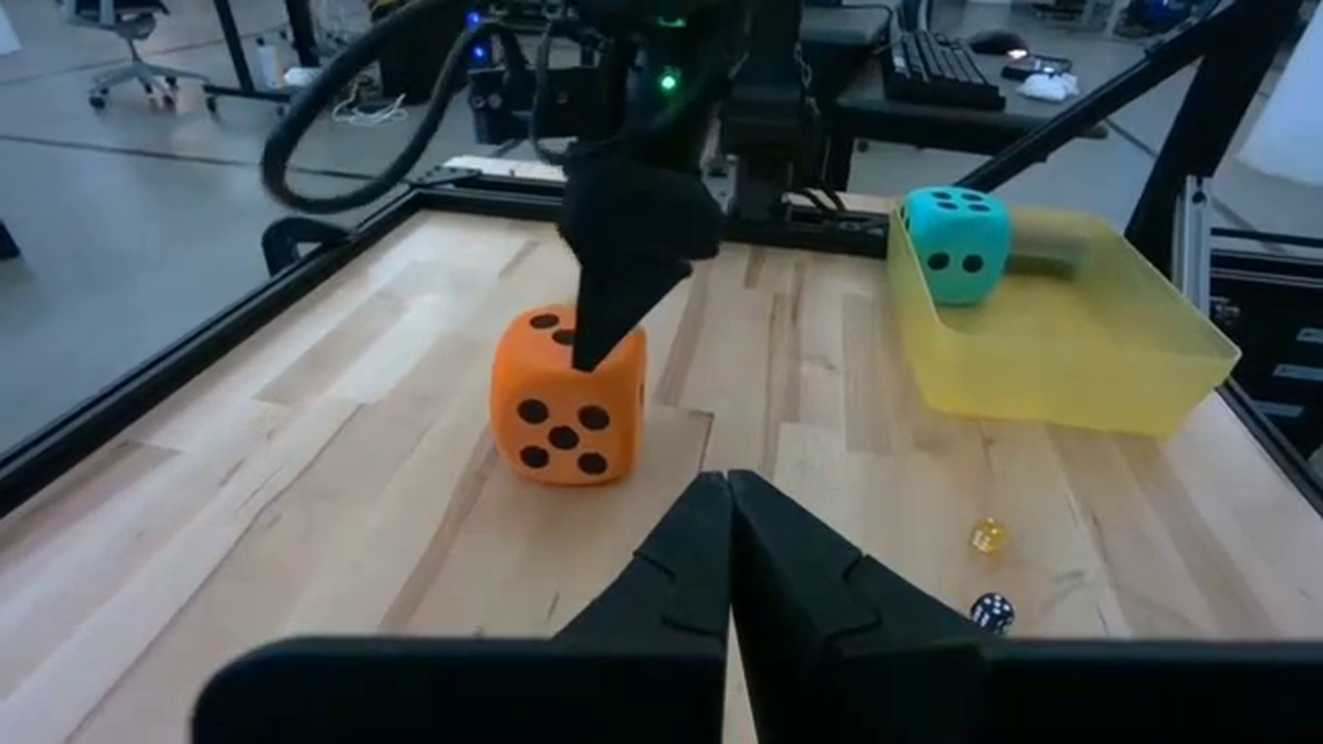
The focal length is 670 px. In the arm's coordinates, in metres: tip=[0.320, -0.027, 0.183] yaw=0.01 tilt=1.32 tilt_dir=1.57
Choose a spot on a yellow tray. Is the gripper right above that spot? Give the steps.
Yellow tray: pixel (1075, 354)
Where the gripper would land: below the picture
Error right in the picture ≈ 0.249 m
Error up in the picture ≈ 0.274 m
Picture right, in the arm's axes = (cos(yaw), sin(yaw)) = (cos(0.01), sin(0.01)) = (1.000, 0.010)
Picture up, in the arm's axes = (-sin(yaw), cos(yaw)) = (-0.010, 1.000)
Move = error right × picture right + error up × picture up = 0.249 × (1.000, 0.010) + 0.274 × (-0.010, 1.000) = (0.246, 0.276) m
Target = tip + move = (0.320, -0.027) + (0.246, 0.276) = (0.566, 0.249) m
Length of the move = √(0.246² + 0.276²) = 0.370 m
Lined up (within 0.02 m)? 0.370 ≥ 0.02, so no
